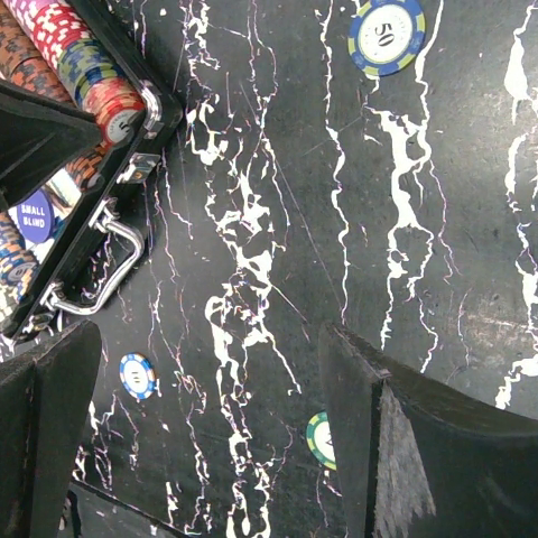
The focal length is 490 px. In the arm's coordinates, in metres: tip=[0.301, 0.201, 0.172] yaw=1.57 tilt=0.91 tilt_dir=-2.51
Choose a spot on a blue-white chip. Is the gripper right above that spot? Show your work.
Blue-white chip: pixel (387, 28)
Going straight down, the gripper lands at: (385, 264)
Error right in the picture ≈ -0.003 m
Error up in the picture ≈ 0.122 m
Picture right, in the arm's axes = (cos(yaw), sin(yaw)) = (cos(1.57), sin(1.57)) = (0.001, 1.000)
Picture up, in the arm's axes = (-sin(yaw), cos(yaw)) = (-1.000, 0.001)
Move = error right × picture right + error up × picture up = -0.003 × (0.001, 1.000) + 0.122 × (-1.000, 0.001) = (-0.122, -0.003) m
Target = tip + move = (0.301, 0.201) + (-0.122, -0.003) = (0.179, 0.198) m
Distance to move = √((-0.122)² + (-0.003)²) = 0.122 m
Lined up (within 0.02 m)? 0.122 ≥ 0.02, so no
